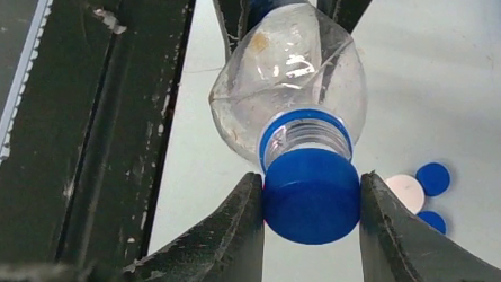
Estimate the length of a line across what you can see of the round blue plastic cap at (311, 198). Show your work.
Actual size ≈ 2.7 cm
Endpoints: (311, 149), (311, 244)
Apparent size = 244 − 149 = 95 px
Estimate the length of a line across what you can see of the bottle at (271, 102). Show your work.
Actual size ≈ 6.3 cm
Endpoints: (209, 99), (365, 109)
Apparent size = √((365 − 209)² + (109 − 99)²) = 156 px
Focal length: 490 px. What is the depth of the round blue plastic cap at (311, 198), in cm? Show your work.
Depth = focal length × actual size / apparent size = 490 × 2.7 / 95 = 13.9 cm
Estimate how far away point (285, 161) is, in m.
0.138
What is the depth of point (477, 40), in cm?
51.5
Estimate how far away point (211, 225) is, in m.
0.102
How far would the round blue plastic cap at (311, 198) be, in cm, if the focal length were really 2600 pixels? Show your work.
Depth = focal length × actual size / apparent size = 2600 × 2.7 / 95 = 73.9 cm
